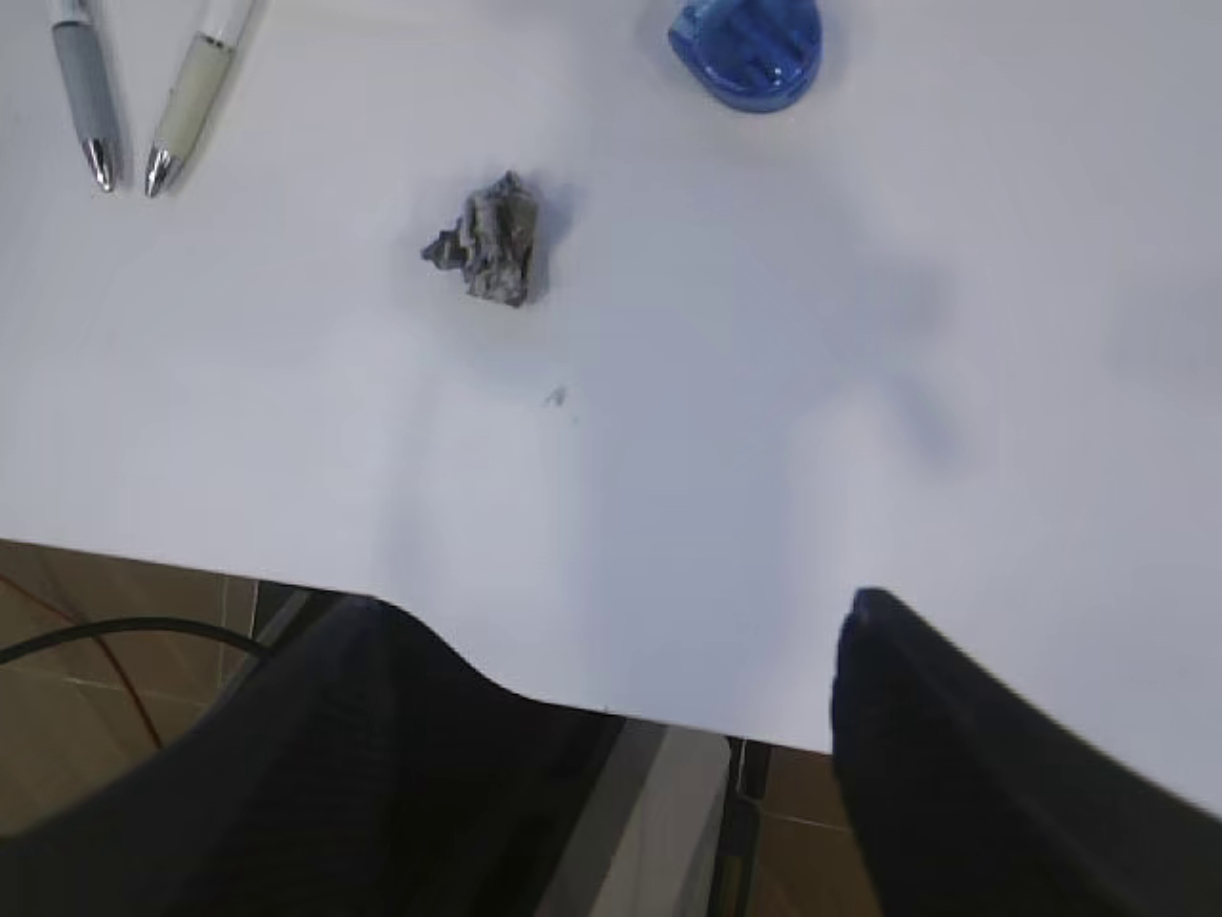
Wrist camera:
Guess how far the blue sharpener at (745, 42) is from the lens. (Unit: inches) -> ~10.3 in
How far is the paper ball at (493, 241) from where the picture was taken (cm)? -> ~27.4 cm
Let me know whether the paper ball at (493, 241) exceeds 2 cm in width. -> yes
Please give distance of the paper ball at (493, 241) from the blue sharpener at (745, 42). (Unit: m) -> ~0.090 m
